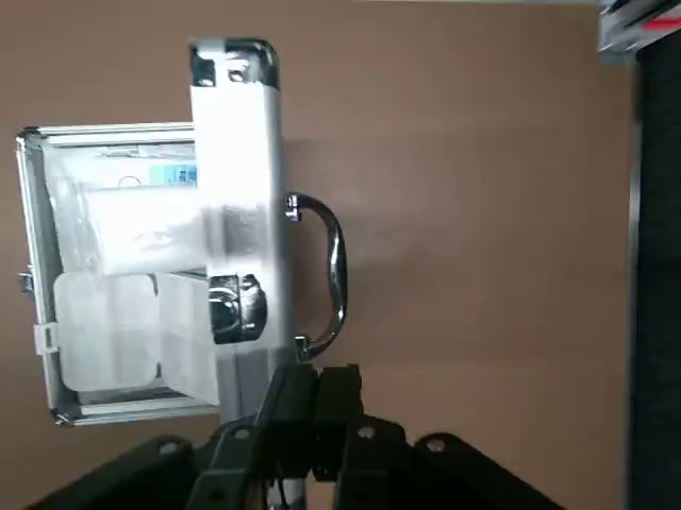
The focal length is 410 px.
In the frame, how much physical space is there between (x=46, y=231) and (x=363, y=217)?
30.5 centimetres

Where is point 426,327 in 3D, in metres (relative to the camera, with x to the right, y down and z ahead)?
(0.099, 0.083, 0.497)

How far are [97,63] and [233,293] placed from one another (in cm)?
39.2

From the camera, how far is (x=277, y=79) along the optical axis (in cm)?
19.0

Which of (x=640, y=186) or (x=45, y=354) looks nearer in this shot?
(x=45, y=354)

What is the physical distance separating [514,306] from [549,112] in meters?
0.24

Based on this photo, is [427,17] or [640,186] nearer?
[427,17]

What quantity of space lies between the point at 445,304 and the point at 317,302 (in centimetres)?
15.4

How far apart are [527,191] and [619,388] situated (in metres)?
0.29

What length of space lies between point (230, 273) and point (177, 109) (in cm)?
33.3

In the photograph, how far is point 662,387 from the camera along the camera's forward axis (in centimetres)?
52.8

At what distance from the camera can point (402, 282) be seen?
0.49 metres

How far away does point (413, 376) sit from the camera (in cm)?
50.0

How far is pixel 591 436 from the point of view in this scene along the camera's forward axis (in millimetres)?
540

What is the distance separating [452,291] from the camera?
49.7 centimetres

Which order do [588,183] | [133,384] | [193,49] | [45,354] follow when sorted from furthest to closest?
[588,183]
[133,384]
[45,354]
[193,49]

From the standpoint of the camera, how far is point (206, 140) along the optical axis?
18.3 centimetres

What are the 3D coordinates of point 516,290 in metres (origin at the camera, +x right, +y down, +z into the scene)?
(0.213, 0.039, 0.507)

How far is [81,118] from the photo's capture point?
1.427 ft

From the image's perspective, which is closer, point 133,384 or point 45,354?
point 45,354

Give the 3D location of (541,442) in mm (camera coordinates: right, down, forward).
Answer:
(256, 238, 530)

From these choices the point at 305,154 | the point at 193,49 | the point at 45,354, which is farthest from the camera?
the point at 305,154

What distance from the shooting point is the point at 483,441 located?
52.0 centimetres
